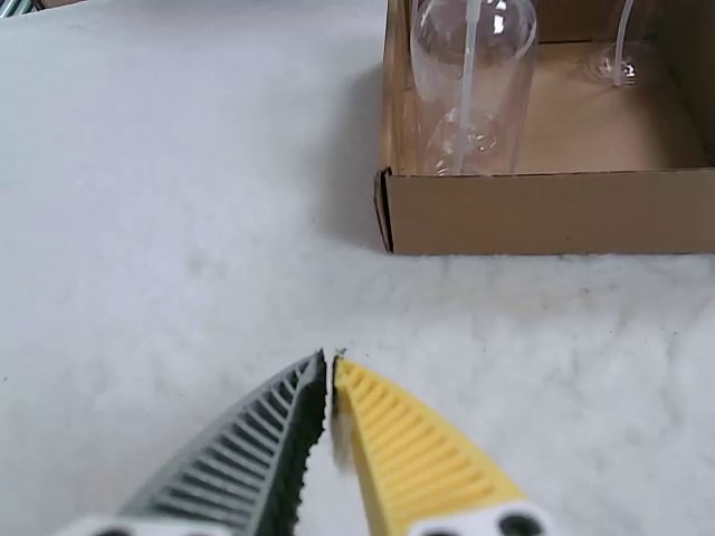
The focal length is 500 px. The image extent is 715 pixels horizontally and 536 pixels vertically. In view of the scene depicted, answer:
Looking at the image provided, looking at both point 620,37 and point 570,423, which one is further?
point 620,37

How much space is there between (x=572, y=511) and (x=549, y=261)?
0.096 meters

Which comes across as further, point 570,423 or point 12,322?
point 12,322

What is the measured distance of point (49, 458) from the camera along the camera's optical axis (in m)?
0.188

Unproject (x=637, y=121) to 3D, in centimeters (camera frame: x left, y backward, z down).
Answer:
(-14.0, -25.5, -7.5)

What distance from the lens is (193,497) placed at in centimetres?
8.1

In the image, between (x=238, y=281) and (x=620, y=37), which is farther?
(x=620, y=37)

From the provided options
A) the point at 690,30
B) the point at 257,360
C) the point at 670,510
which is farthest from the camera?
the point at 690,30

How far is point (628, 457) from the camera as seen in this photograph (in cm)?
16.6

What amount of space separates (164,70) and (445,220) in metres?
0.228

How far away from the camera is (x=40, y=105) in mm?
316

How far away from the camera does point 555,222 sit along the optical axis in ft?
0.632

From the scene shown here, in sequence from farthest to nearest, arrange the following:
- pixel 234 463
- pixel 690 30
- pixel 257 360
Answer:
pixel 690 30 > pixel 257 360 > pixel 234 463

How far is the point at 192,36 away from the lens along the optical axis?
34.1 cm

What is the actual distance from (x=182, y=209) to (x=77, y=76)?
15.6 cm

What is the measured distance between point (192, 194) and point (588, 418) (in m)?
0.204

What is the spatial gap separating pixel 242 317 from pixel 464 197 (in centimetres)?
10.3

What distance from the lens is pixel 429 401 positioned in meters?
0.184

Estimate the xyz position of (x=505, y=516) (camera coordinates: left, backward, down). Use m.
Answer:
(-0.022, -0.076, 0.037)

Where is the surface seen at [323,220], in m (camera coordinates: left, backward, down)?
(0.017, -0.238, -0.023)

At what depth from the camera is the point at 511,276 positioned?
210mm

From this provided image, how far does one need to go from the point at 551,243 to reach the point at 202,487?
6.52 inches

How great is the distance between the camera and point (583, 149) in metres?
0.248
